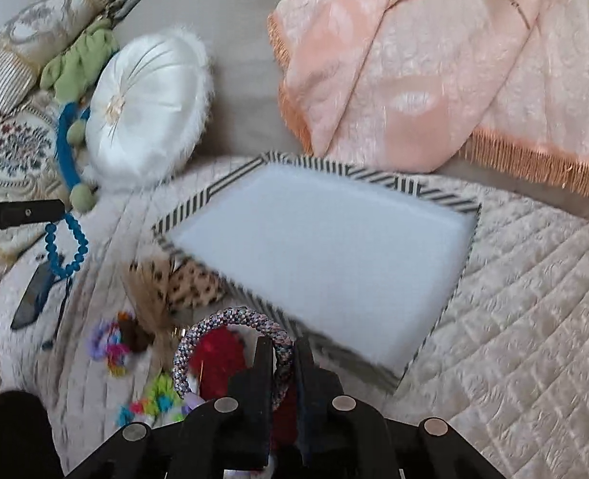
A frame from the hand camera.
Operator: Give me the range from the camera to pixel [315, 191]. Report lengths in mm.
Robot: 409 mm.
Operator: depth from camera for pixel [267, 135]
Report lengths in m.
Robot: 0.583 m.
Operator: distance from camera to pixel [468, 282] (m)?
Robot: 0.255 m.
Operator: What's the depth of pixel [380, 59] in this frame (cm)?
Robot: 37.4 cm.
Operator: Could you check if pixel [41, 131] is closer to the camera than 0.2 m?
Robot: No.
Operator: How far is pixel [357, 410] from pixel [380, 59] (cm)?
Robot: 45.4 cm.
